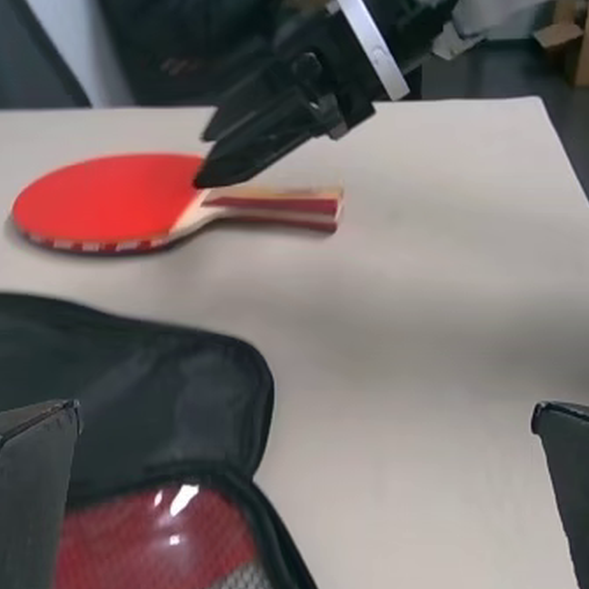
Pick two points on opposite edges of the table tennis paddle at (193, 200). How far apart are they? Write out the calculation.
Real size: about 24.2 cm
Edge pixels: (12, 211), (340, 192)
Size in the image = sqrt((340 - 12)^2 + (211 - 192)^2) = 329 px
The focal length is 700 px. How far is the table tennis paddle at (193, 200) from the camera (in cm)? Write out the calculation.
Distance from the camera = focal length * real size / size in the image = 700 * 24.2 / 329 = 51.5 cm
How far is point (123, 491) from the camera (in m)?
0.279
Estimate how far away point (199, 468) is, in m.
0.285
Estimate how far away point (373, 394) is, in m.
0.341
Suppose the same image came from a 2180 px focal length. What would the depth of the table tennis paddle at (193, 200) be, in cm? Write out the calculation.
Distance from the camera = focal length * real size / size in the image = 2180 * 24.2 / 329 = 160.4 cm
